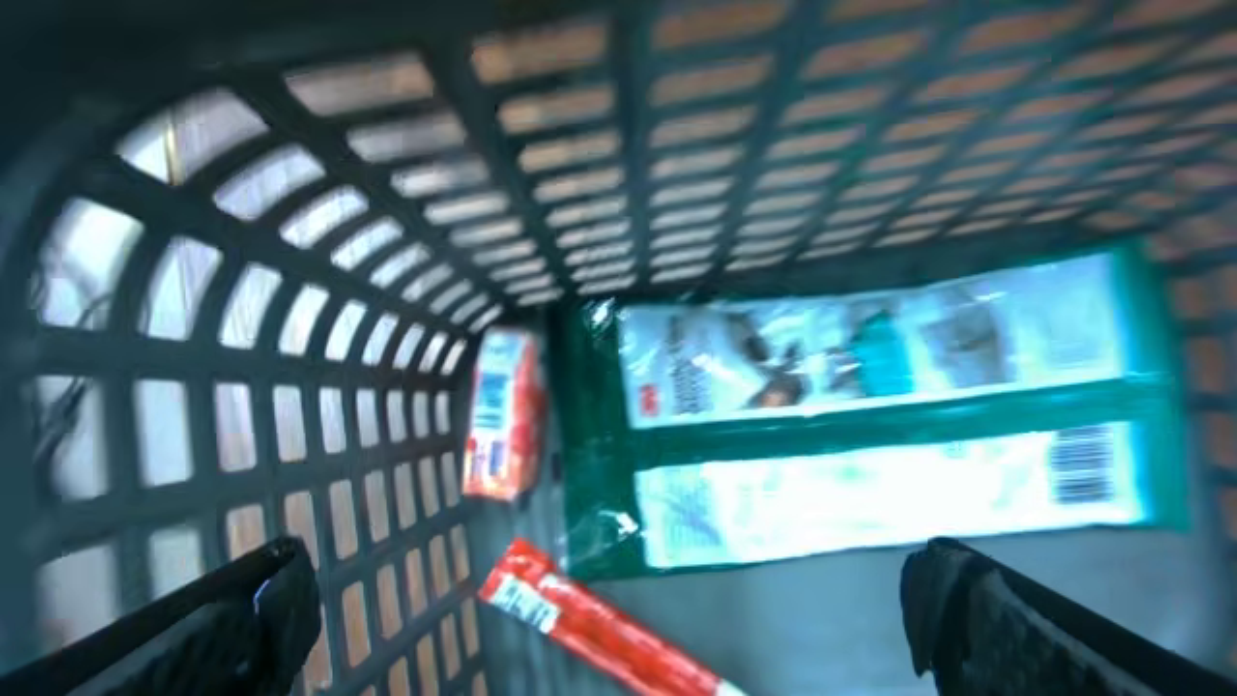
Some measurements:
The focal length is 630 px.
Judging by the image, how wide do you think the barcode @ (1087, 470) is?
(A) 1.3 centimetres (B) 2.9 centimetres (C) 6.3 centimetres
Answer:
(B)
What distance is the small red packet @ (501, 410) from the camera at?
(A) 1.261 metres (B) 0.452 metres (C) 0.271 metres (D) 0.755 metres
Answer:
(C)
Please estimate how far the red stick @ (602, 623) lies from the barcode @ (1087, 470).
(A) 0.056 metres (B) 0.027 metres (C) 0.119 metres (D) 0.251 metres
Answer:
(D)
